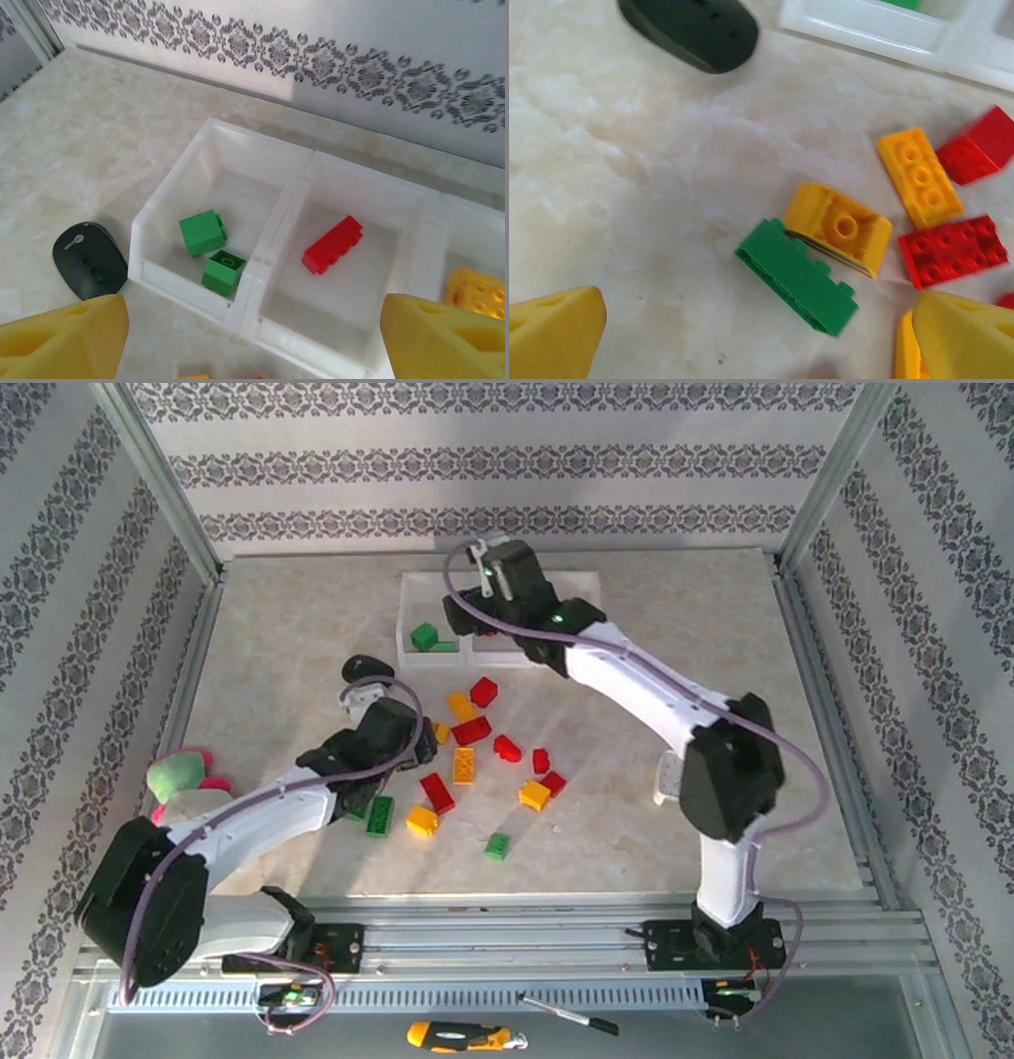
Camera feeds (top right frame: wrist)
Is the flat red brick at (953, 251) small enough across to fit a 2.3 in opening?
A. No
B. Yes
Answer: B.
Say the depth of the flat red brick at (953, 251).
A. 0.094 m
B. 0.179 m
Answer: B.
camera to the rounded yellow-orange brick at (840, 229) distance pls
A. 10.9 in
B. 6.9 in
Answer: B.
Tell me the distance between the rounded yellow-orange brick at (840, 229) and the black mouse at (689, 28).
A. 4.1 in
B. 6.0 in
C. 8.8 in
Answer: B.
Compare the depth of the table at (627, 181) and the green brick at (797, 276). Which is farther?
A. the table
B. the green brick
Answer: A.
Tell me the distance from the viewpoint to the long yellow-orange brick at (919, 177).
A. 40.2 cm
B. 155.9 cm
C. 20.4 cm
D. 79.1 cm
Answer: C.
